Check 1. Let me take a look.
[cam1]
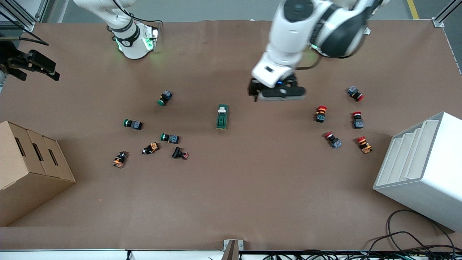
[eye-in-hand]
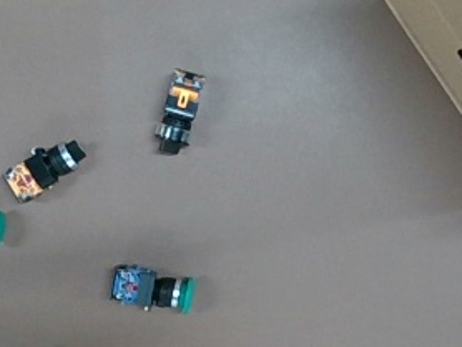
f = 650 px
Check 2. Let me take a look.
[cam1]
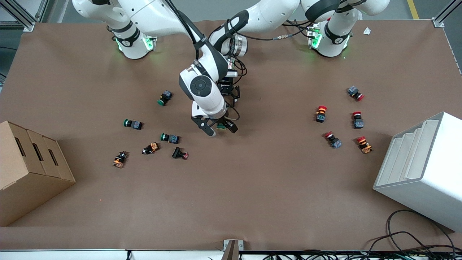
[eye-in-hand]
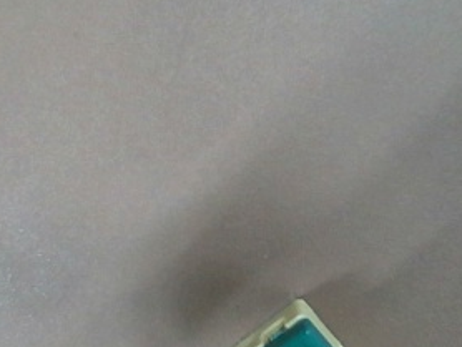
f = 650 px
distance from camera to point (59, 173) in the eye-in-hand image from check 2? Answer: 20.1 cm.
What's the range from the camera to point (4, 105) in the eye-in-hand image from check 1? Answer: 62.5 cm.
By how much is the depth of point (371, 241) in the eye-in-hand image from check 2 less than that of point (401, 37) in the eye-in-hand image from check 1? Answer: 44.3 cm.
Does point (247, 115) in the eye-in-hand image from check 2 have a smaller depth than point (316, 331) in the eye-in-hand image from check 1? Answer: Yes.
